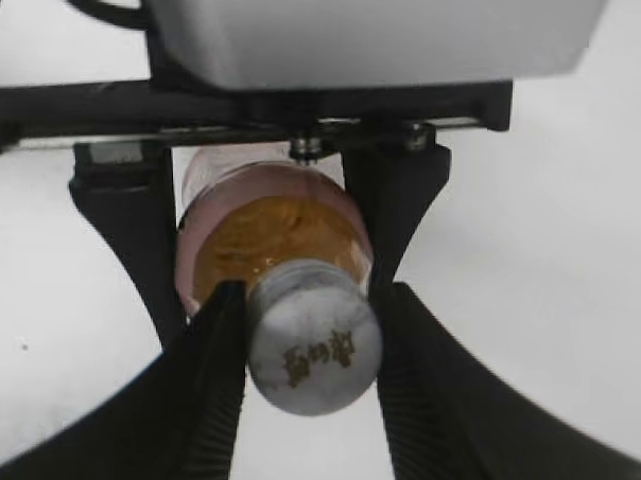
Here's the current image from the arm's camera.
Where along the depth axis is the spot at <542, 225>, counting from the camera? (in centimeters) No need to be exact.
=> 36
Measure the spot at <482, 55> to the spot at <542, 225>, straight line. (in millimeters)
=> 316
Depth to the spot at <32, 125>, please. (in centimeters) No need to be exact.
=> 13
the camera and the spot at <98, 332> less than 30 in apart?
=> yep
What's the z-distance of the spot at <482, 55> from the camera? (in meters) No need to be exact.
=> 0.07
